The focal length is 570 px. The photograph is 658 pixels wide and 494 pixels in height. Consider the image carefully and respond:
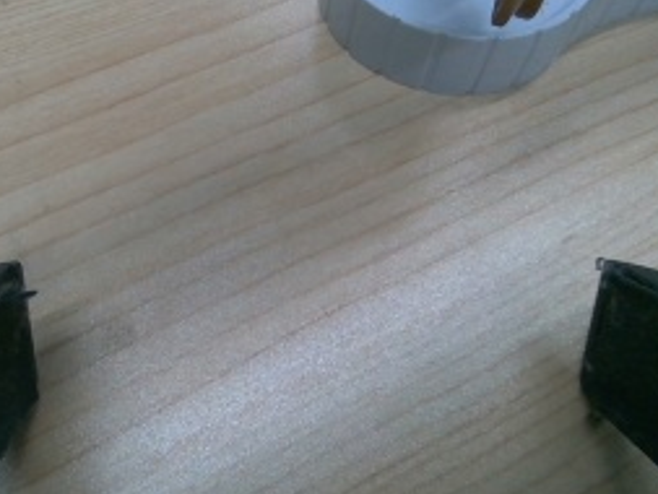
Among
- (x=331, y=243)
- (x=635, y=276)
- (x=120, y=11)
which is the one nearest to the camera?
(x=635, y=276)

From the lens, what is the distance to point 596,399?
3.79 inches

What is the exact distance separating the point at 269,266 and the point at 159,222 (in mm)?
23

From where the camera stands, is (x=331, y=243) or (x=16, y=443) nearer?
(x=16, y=443)

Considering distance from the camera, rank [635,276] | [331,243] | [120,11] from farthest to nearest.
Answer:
1. [120,11]
2. [331,243]
3. [635,276]

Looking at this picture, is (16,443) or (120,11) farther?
(120,11)

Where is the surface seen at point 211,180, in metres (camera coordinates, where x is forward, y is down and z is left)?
(0.110, -0.013, 0.023)

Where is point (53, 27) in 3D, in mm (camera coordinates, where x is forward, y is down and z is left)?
(124, -52, 64)

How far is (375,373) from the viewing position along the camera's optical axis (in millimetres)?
97

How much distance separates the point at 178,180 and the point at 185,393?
42 millimetres

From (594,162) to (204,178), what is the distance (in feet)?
0.259

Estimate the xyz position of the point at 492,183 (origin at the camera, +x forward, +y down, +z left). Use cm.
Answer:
(11.8, -1.3, -3.2)

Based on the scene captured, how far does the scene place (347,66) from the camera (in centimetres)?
12.8

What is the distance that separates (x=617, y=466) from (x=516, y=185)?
0.172ft

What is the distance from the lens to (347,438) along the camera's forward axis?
3.60 inches

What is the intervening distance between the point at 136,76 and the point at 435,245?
0.239 feet

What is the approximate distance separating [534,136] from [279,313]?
66 mm

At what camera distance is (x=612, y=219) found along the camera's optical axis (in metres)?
0.117

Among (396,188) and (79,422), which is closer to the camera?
(79,422)

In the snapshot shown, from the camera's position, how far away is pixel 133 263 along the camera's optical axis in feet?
0.329

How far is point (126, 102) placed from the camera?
0.382 ft

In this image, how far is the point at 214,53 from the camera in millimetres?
125

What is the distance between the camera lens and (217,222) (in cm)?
10.6
